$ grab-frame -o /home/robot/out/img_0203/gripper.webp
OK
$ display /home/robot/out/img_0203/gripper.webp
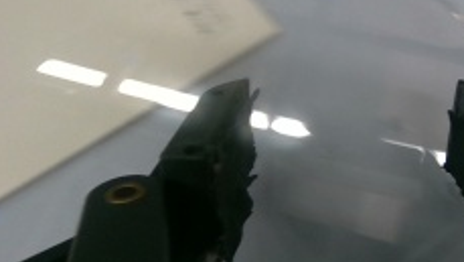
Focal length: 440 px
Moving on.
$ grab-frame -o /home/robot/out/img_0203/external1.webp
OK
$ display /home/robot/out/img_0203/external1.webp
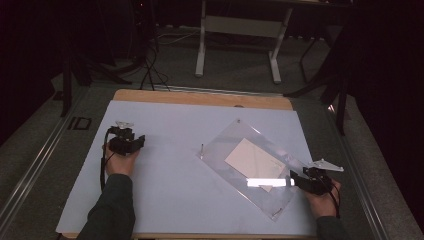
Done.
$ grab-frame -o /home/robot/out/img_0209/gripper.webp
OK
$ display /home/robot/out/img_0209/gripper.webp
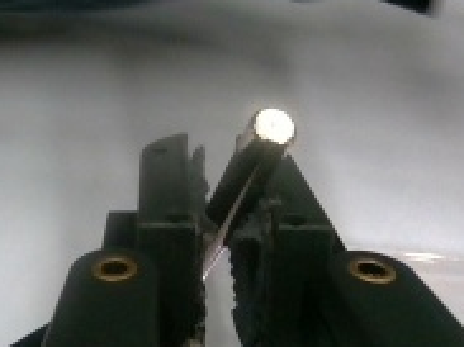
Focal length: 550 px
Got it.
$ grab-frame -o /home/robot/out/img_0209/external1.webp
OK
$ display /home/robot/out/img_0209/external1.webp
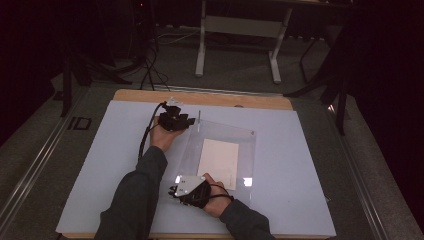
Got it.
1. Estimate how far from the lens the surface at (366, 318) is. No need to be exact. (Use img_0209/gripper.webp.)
7 centimetres
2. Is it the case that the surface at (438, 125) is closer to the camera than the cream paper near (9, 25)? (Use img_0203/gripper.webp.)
Yes
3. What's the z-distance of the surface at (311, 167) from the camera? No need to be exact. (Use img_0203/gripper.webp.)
12 centimetres
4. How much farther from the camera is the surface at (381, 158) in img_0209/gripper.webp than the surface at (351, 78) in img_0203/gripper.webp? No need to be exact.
8 centimetres
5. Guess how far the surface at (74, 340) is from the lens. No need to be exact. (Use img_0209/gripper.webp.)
6 centimetres
